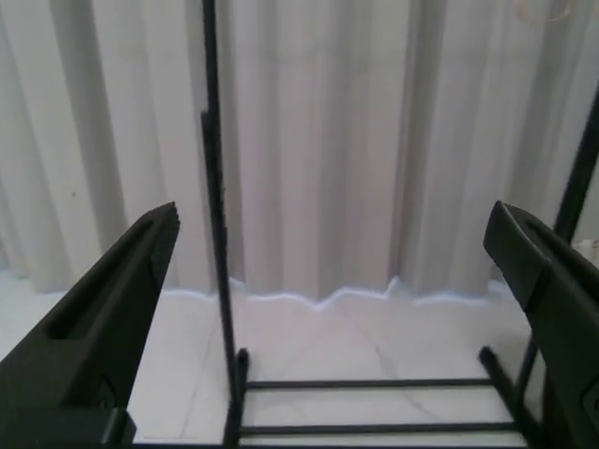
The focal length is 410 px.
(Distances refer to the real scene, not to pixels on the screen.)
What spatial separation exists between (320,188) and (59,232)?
35.21 inches

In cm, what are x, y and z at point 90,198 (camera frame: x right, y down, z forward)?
(-67.5, -8.3, 130.2)

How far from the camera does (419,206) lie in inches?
53.15

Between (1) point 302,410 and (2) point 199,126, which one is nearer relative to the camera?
(1) point 302,410

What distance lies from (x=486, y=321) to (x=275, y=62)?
1.090 meters

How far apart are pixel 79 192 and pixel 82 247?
0.201 meters

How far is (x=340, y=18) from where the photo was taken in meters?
1.138

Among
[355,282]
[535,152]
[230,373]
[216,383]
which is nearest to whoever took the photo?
[230,373]

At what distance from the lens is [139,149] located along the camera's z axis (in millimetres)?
1268

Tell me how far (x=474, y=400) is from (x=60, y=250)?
54.43 inches

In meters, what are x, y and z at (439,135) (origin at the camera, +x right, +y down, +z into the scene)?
(0.434, -0.275, 1.242)

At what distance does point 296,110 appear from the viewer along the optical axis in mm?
1223

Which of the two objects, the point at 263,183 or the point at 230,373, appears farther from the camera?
the point at 263,183

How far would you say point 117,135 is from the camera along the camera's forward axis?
124.5 centimetres

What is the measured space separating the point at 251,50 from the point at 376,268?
32.87 inches

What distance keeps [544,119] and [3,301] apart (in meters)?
1.892

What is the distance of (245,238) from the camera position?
54.78 inches

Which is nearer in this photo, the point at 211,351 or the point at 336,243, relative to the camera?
the point at 211,351

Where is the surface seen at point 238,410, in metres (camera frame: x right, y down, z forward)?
(-0.147, 0.457, 0.981)

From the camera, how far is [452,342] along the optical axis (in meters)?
1.271

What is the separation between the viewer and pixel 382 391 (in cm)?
108.0

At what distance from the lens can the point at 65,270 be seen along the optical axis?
55.81 inches

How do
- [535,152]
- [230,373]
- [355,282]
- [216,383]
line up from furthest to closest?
[355,282]
[535,152]
[216,383]
[230,373]
